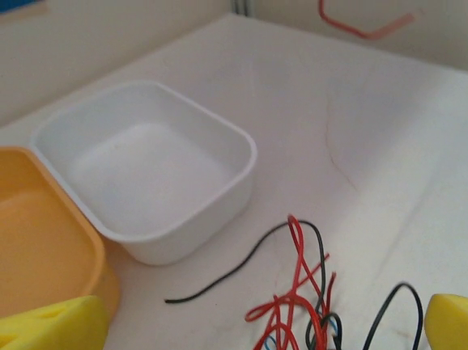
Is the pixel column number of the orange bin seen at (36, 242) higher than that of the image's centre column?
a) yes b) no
b)
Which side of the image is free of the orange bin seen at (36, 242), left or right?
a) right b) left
a)
